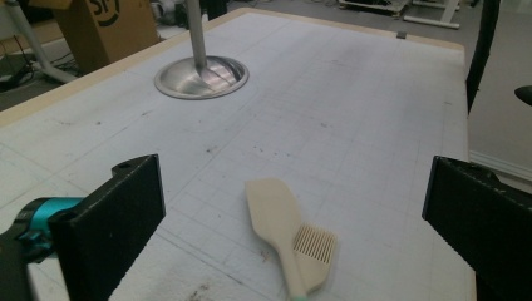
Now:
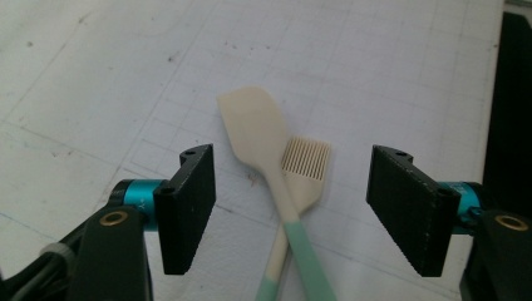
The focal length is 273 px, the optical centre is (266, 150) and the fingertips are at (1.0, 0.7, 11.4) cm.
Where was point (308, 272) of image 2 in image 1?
out of view
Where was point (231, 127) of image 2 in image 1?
[253, 206]
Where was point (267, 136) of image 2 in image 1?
[284, 217]
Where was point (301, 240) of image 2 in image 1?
out of view
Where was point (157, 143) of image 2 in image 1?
[183, 212]
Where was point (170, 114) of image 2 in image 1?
[199, 191]
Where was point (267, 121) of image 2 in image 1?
[285, 206]
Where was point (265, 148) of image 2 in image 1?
[280, 228]
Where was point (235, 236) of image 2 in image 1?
out of view
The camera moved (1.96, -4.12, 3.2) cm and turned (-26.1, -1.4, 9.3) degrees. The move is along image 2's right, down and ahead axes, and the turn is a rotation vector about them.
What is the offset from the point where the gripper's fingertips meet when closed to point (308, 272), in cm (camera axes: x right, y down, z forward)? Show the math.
Match in image 1: out of view, so can't triangulate
Depth ≈ 16.7 cm
Right of the camera = (x - centre x) * depth / focal length = (308 - 266) * 16.7 / 273 = 2.6 cm
Down from the camera = (y - centre y) * depth / focal length = (272 - 150) * 16.7 / 273 = 7.5 cm
From the fingertips = (right, down, depth) - fingertips = (2.6, 7.5, 16.7) - (1.0, 0.7, 11.4) = (1.6, 6.8, 5.3) cm
Would the fingertips close on that exact spot? no
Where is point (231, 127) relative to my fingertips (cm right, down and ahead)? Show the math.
Match in image 1: (253, 206)
Lens distortion: small
Corrected for the turn = (253, 206) rotated by (26.1, 1.4, -9.3) degrees = (259, 81)
Shift in y = 81 - 127 = -46 px
Pixels from centre = 81 - 150 = -69 px
Depth = (focal length * move down - pixels from centre * move ahead) / shift = (273 * (-4.12) - (-69) * 3.2) / (-46) = (-1124.76 - (-220.8)) / (-46) = -903.96 / (-46) = 19.7 cm
Right of the camera = (x - centre x) * depth / focal length = (231 - 266) * 19.7 / 273 = -2.5 cm
Down from the camera = (y - centre y) * depth / focal length = (127 - 150) * 19.7 / 273 = -1.7 cm
From the fingertips = (right, down, depth) - fingertips = (-2.5, -1.7, 19.7) - (1.0, 0.7, 11.4) = (-3.5, -2.4, 8.3) cm
Would the fingertips close on that exact spot? no
